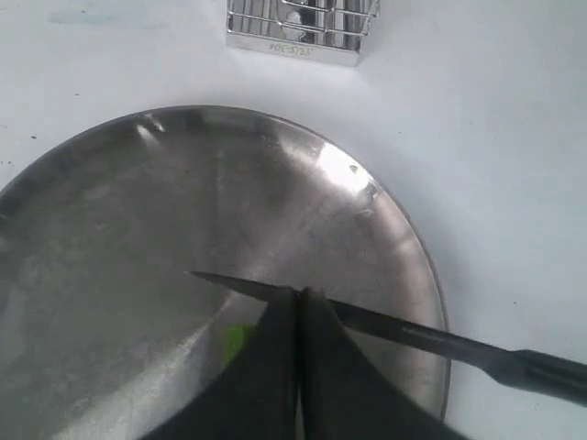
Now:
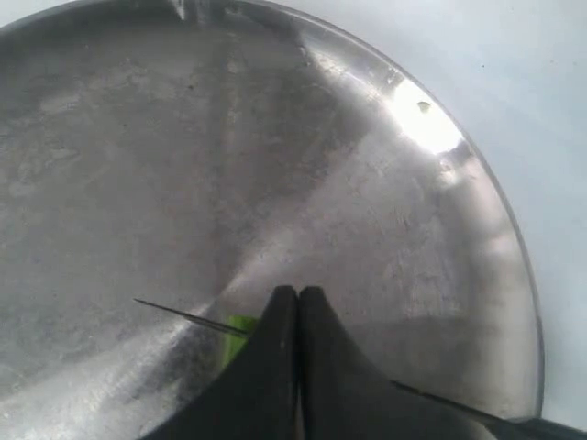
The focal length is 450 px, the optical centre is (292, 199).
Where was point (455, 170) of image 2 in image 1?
[378, 211]
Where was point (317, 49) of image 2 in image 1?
[273, 135]
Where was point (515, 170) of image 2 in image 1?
[425, 208]
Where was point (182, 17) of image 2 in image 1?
[177, 125]
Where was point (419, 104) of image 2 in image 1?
[350, 167]
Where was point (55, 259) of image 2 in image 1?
[102, 299]
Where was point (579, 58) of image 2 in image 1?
[470, 120]
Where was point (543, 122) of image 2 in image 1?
[444, 170]
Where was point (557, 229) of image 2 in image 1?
[458, 247]
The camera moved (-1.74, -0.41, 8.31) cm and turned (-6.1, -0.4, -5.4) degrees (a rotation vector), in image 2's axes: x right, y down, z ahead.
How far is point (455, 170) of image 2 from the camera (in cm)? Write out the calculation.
Same point in image 1: (378, 211)
Lens distortion: small
Corrected for the turn = (378, 211) rotated by (6.1, 0.4, 5.4) degrees = (382, 171)
Shift in x = 382 - 455 = -73 px
Pixels from centre = 382 - 292 = 90 px
Depth = (focal length * move right - pixels from centre * move ahead) / shift = (450 * (-1.74) - 90 * 8.31) / (-73) = (-783 - 747.9) / (-73) = -1530.9 / (-73) = 21.0 cm
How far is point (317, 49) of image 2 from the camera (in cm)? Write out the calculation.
Same point in image 1: (273, 135)
Lens distortion: small
Corrected for the turn = (273, 135) rotated by (6.1, 0.4, 5.4) degrees = (284, 84)
Shift in y = 84 - 49 = 35 px
Pixels from centre = 84 - 199 = -115 px
Depth = (focal length * move down - pixels from centre * move ahead) / shift = (450 * (-0.41) - (-115) * 8.31) / 35 = (-184.5 - (-955.65)) / 35 = 771.15 / 35 = 22.0 cm
